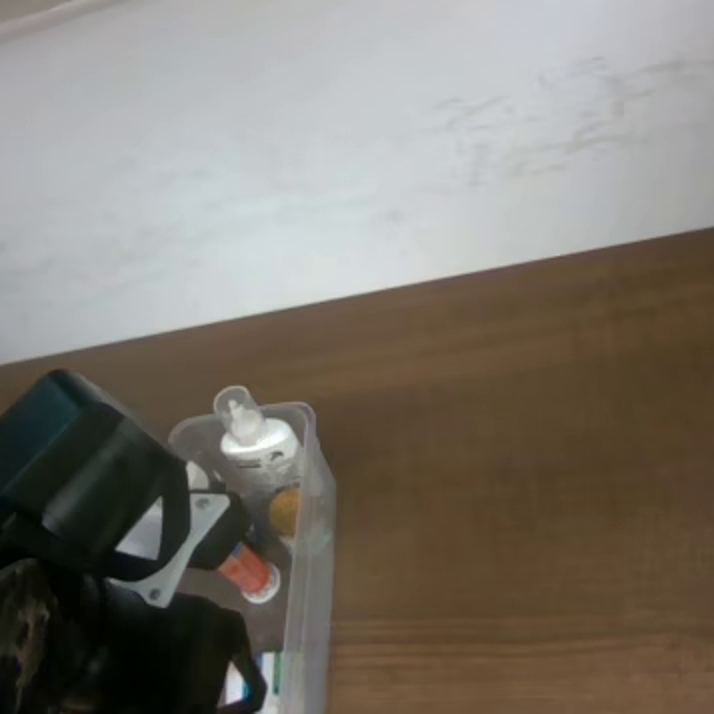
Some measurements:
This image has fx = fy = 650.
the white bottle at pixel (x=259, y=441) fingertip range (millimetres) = 441
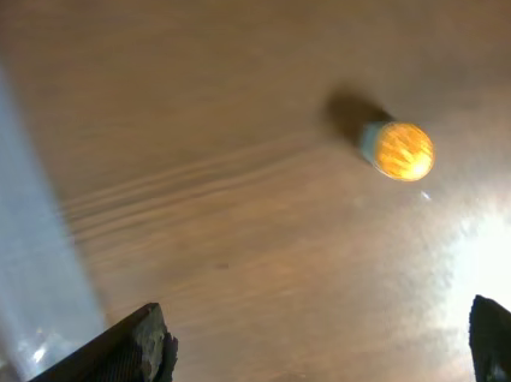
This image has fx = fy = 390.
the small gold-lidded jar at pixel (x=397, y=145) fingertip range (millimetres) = 194
